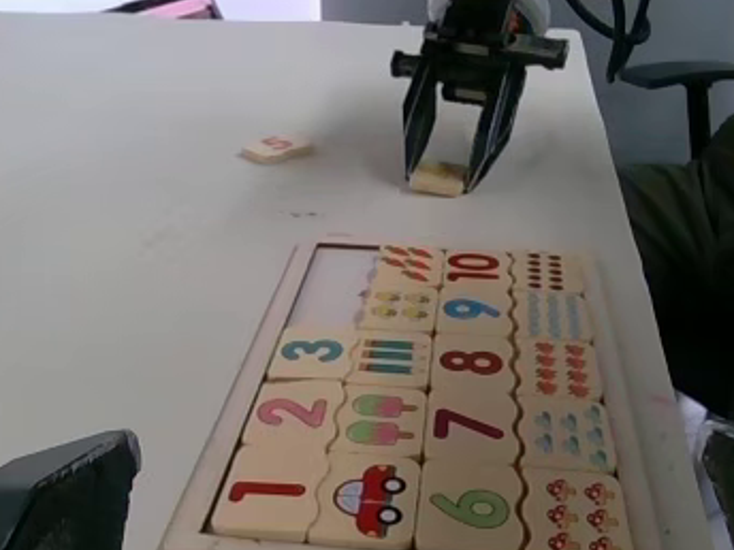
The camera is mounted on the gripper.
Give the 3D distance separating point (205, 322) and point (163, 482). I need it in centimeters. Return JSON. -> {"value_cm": 9.4}
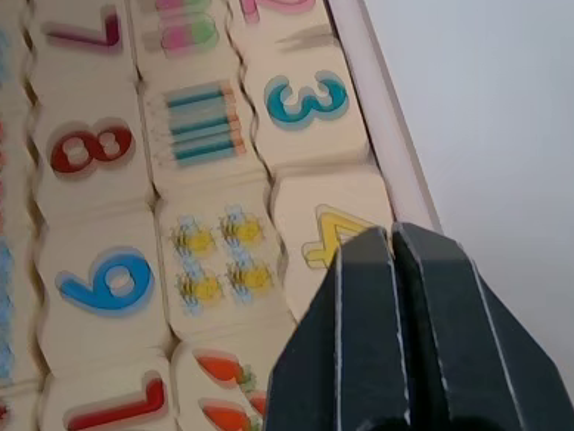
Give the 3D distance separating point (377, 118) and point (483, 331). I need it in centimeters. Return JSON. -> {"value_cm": 9.2}
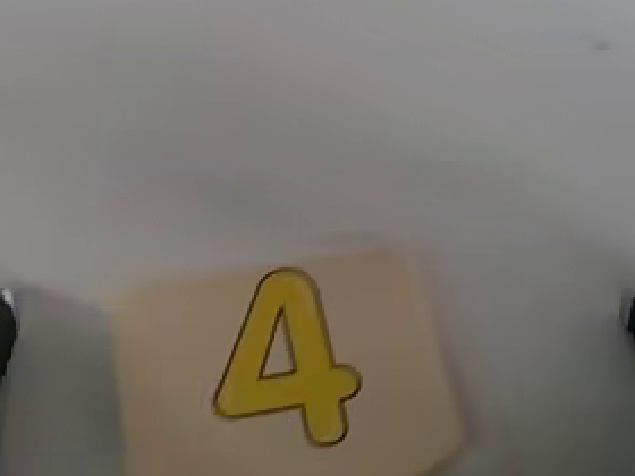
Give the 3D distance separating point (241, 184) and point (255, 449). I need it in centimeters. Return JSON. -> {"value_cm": 3.3}
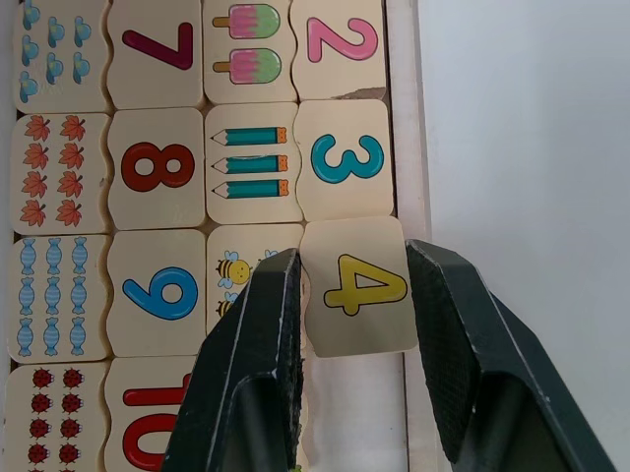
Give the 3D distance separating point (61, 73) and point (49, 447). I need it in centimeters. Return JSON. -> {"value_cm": 10.8}
